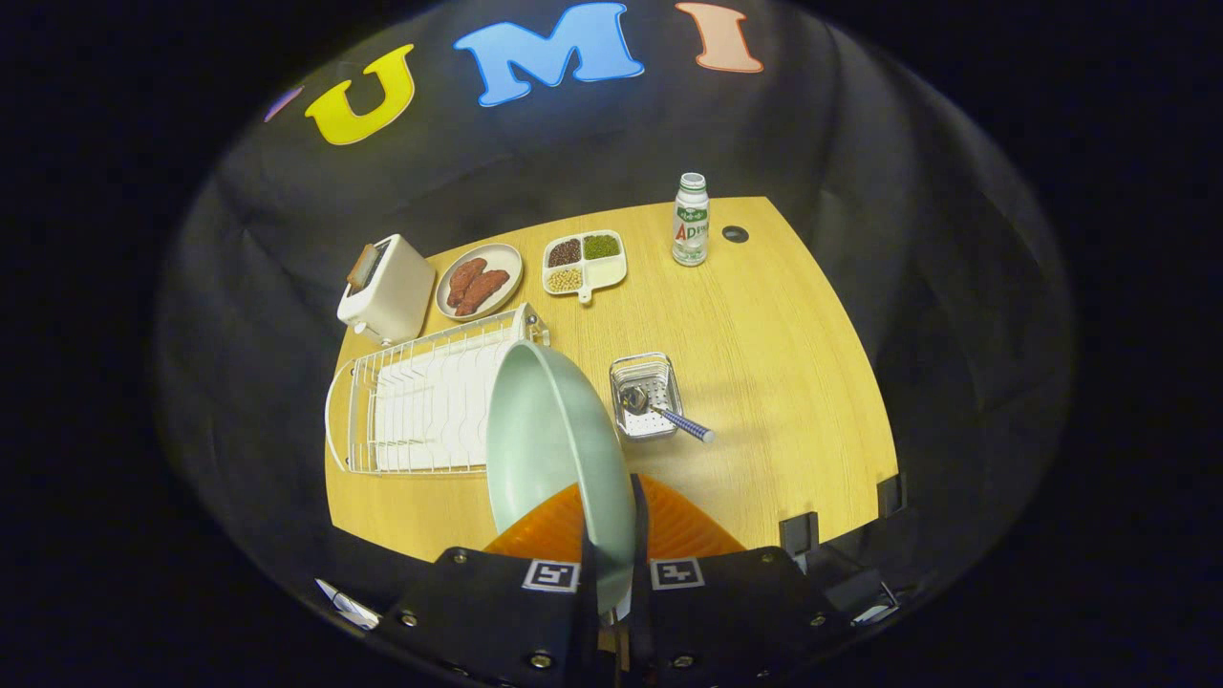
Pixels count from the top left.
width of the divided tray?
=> 15.4 cm
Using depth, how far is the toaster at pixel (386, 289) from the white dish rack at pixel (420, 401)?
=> 23.9 cm
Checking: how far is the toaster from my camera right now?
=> 42.9 cm
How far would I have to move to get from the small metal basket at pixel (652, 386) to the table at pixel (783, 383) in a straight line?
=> 19.8 cm
